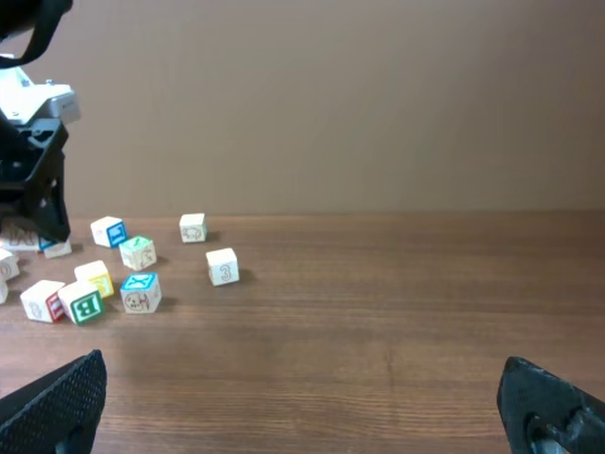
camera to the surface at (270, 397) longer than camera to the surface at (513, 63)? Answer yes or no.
No
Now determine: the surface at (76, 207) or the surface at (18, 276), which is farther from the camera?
The surface at (76, 207) is further away.
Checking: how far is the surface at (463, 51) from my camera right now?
21.2 inches.
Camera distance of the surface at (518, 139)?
It's roughly 23.1 inches from the lens.
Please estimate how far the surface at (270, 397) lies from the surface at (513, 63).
That's roughly 20.4 inches.
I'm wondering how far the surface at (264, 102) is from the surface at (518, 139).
Roughly 14.6 inches in a straight line.
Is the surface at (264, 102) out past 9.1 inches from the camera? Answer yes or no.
Yes
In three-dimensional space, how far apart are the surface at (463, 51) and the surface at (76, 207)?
It's about 24.3 inches.
